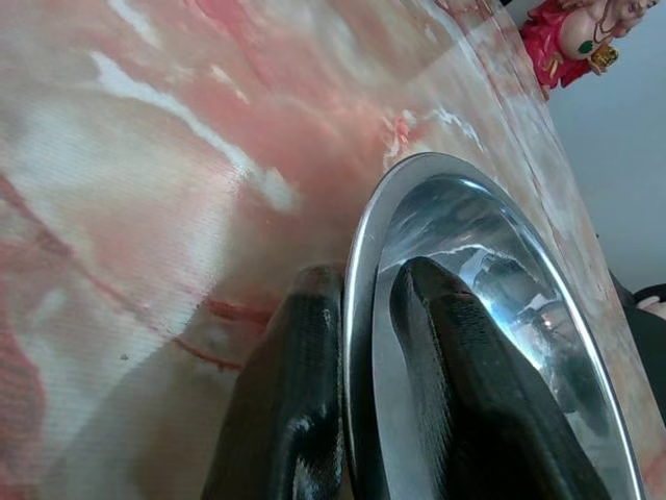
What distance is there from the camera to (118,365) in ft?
0.295

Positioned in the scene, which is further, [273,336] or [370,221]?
[370,221]

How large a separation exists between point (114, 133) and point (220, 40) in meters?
0.067

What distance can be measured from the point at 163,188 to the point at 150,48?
51 millimetres

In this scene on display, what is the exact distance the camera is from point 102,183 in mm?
104

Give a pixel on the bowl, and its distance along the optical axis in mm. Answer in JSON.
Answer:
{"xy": [519, 314], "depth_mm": 193}

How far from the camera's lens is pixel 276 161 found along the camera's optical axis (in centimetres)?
15.1

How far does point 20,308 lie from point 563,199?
1.679ft

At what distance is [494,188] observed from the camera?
167 mm

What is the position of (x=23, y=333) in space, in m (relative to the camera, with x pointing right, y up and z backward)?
(-0.061, -0.016, -0.081)

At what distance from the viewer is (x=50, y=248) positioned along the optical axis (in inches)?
3.55

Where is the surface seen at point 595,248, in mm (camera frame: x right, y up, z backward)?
(304, 5, -502)

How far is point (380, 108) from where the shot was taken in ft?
0.748

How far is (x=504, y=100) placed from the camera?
45.3cm

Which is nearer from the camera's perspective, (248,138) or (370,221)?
(370,221)

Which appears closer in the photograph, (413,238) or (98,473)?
(98,473)

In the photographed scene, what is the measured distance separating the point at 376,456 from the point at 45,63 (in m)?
0.120

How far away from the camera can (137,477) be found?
85 mm
